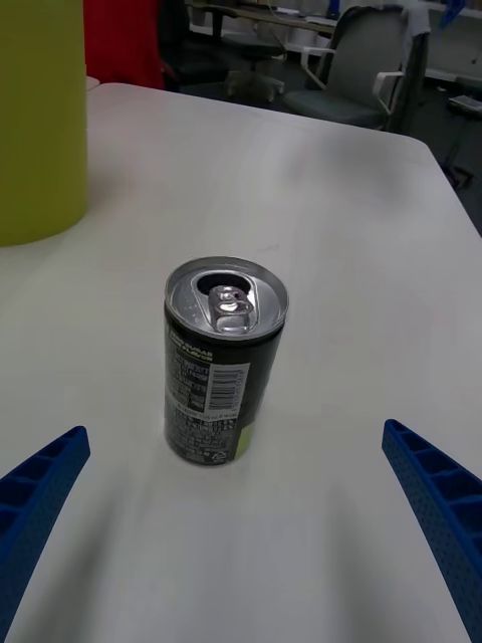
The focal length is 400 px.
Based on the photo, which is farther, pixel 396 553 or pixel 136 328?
pixel 136 328

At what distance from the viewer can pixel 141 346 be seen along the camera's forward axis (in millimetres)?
273

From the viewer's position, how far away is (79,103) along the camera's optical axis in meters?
0.32

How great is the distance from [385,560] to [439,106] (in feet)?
16.97

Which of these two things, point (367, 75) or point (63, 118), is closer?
point (63, 118)

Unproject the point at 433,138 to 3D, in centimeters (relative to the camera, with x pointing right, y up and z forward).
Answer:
(167.8, 160.9, 339.1)

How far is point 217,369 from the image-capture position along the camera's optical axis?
0.16 metres

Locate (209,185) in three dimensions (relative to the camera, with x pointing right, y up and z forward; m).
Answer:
(-0.036, 0.164, 0.467)

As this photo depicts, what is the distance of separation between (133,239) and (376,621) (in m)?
0.33

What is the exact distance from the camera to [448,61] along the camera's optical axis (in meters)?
4.34

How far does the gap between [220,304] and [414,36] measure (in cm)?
265.4

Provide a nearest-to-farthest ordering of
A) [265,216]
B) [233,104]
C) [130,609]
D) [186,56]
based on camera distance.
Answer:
1. [130,609]
2. [265,216]
3. [233,104]
4. [186,56]

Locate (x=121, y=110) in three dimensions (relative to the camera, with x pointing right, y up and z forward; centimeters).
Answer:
(-18.8, 33.9, 62.2)

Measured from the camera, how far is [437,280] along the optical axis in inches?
15.09

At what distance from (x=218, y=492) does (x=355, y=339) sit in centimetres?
16.2

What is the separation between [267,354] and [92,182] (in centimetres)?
36.6

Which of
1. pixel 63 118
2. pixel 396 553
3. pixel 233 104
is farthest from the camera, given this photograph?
pixel 233 104

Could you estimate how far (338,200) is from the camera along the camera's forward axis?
48.5 cm

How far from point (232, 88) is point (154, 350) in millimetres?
3861

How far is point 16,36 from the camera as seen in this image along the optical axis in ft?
0.83

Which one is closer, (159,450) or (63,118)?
(159,450)

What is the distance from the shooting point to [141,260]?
1.130 ft

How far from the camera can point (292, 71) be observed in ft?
12.74
